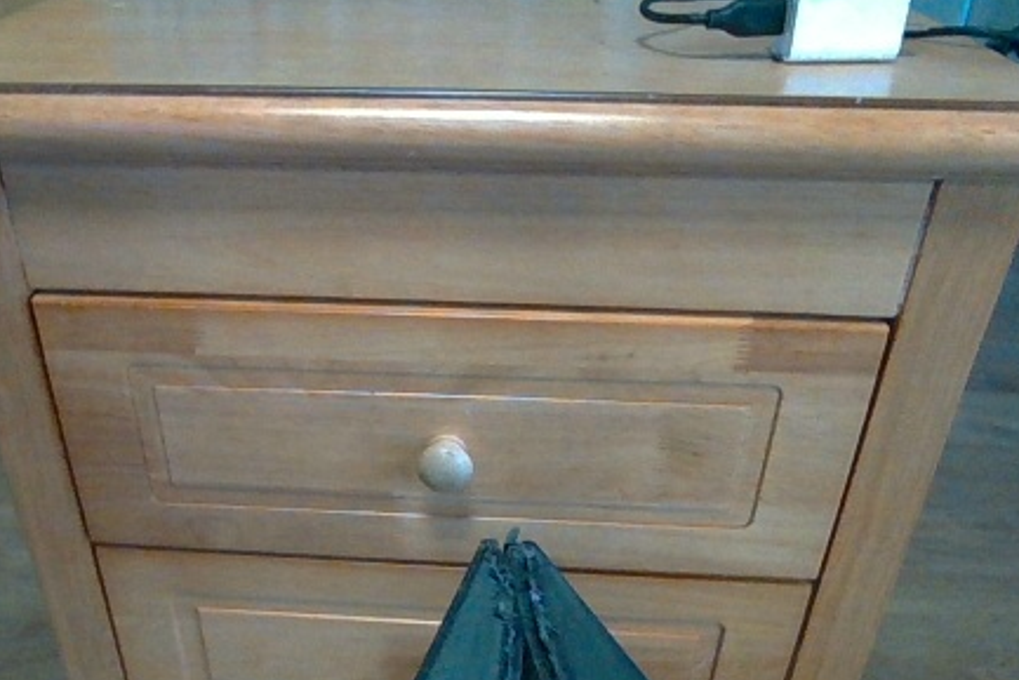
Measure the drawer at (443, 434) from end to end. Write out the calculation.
True span ≈ 36.7 cm
Edges: (62, 420), (852, 451)
Span in pixels = √((852 − 62)² + (451 − 420)²) = 791 px
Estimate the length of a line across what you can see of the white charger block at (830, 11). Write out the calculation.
True span ≈ 5.0 cm
Edges: (787, 11), (907, 11)
Span in pixels = 907 − 787 = 120 px
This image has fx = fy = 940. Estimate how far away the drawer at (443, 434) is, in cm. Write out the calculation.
Distance from the camera = focal length × true span / span in pixels = 940 × 36.7 / 791 = 43.6 cm
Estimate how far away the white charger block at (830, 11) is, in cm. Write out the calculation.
Distance from the camera = focal length × true span / span in pixels = 940 × 5.0 / 120 = 39.2 cm
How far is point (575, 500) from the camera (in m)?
0.45
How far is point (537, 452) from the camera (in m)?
0.43
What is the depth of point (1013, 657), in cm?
73.4
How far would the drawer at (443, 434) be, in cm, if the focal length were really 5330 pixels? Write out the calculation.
Distance from the camera = focal length × true span / span in pixels = 5330 × 36.7 / 791 = 247.3 cm
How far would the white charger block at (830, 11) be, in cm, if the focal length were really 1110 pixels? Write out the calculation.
Distance from the camera = focal length × true span / span in pixels = 1110 × 5.0 / 120 = 46.2 cm
